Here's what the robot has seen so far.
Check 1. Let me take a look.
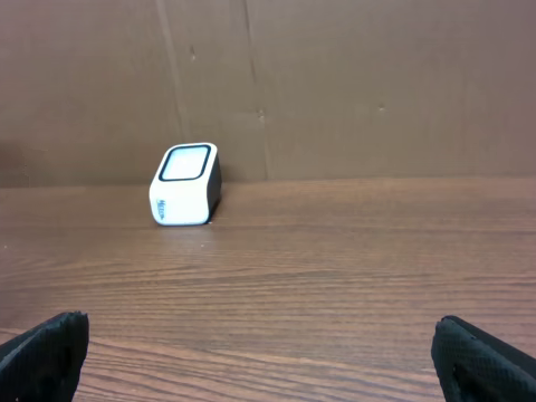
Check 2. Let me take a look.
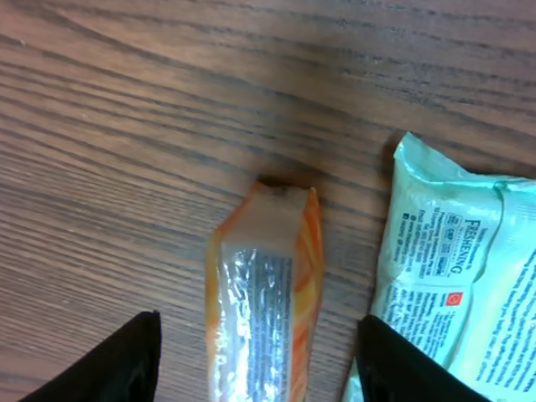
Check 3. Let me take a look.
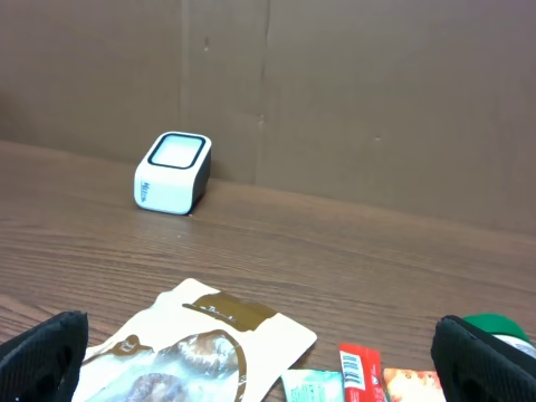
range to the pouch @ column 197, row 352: 281mm.
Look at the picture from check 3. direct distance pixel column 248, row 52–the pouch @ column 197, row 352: 455mm.
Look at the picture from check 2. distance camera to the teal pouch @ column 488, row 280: 116mm.
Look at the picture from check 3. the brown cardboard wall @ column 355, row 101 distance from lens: 556mm.
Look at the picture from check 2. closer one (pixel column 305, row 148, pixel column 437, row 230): Pixel column 437, row 230.
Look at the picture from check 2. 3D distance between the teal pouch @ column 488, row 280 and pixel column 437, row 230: 25mm.
